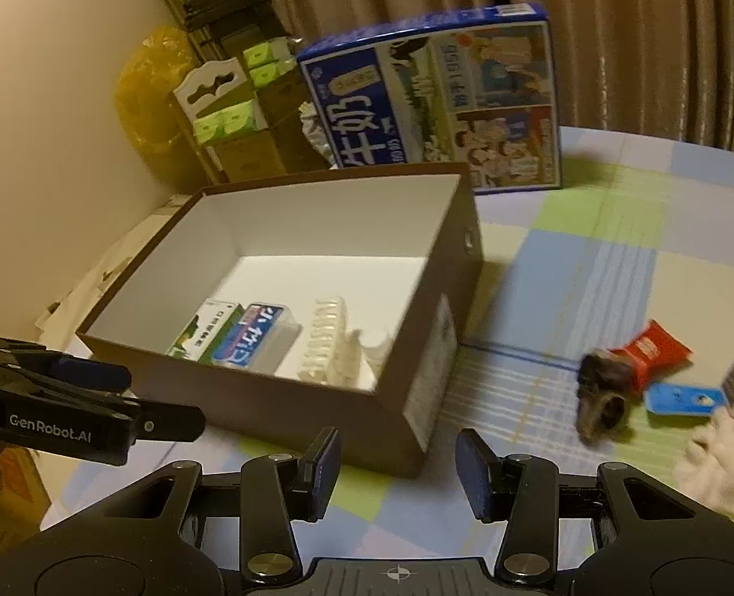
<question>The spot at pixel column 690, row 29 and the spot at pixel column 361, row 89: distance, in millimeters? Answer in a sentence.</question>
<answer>That's roughly 1193 millimeters.</answer>
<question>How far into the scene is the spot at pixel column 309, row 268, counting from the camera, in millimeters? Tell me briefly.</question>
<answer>Close to 523 millimeters.</answer>
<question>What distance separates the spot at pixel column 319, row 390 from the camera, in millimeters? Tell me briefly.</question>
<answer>238 millimeters or so.</answer>
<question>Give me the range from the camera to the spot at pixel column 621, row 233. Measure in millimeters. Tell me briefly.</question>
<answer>Looks like 416 millimeters.</answer>
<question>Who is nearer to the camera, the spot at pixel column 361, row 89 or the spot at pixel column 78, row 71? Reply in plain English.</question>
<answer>The spot at pixel column 361, row 89, by the look of it.</answer>
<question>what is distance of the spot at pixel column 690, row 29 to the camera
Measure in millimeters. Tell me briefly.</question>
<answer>Depth: 853 millimeters.</answer>
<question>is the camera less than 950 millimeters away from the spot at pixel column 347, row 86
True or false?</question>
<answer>True.</answer>
